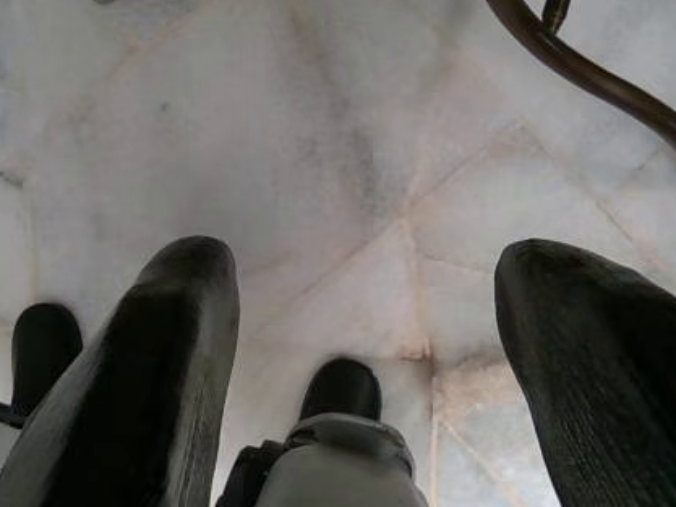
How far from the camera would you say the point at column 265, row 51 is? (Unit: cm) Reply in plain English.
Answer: Along the camera's viewing axis, the point at column 265, row 51 is 65.4 centimetres out.
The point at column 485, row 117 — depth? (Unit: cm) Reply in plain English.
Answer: From where the picture was taken, the point at column 485, row 117 is about 63.8 centimetres away.
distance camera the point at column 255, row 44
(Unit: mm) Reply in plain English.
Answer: Measured from the camera, the point at column 255, row 44 is 655 millimetres away.
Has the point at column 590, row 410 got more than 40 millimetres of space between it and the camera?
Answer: Yep
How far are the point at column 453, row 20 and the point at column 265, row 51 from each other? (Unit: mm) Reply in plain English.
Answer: Measured point to point, the point at column 453, row 20 and the point at column 265, row 51 are 189 millimetres apart.
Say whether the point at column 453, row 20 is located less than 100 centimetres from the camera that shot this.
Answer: Yep
